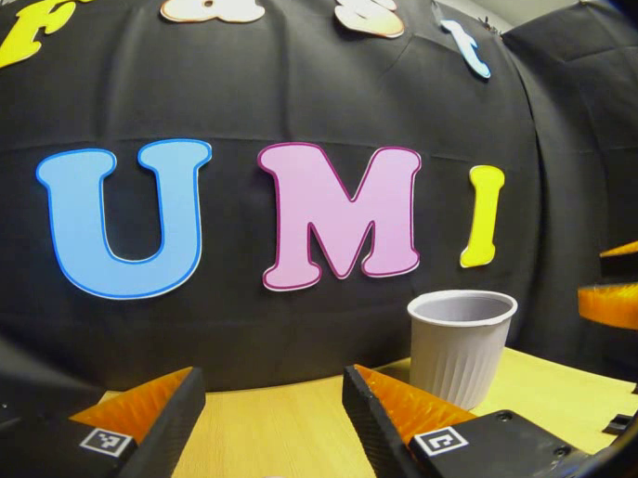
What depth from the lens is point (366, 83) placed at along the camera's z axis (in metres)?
0.546

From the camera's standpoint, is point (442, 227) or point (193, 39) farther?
point (442, 227)

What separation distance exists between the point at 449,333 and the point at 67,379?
30.05 inches

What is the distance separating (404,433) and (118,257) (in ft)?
1.612

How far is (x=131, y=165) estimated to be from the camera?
15.93 inches

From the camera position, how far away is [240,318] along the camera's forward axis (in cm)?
51.1

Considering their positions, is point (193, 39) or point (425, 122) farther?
point (425, 122)

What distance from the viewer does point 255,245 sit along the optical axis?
1.639 feet

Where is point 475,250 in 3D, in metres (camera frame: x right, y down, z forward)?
(0.412, 0.033, 0.699)

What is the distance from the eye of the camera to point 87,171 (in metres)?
0.371

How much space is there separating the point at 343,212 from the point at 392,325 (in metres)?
0.314

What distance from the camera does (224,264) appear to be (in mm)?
485

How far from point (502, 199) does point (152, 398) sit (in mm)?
897

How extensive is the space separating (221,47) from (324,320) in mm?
643

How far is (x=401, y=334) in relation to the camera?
2.120 ft

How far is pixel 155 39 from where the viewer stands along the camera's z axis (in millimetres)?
384

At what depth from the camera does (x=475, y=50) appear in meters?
0.682

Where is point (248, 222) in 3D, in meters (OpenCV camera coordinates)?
(-0.119, -0.032, 0.490)

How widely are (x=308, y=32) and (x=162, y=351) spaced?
2.606 ft

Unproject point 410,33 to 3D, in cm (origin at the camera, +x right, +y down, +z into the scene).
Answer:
(28.0, -60.9, 58.7)

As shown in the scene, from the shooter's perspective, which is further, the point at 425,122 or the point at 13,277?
the point at 425,122
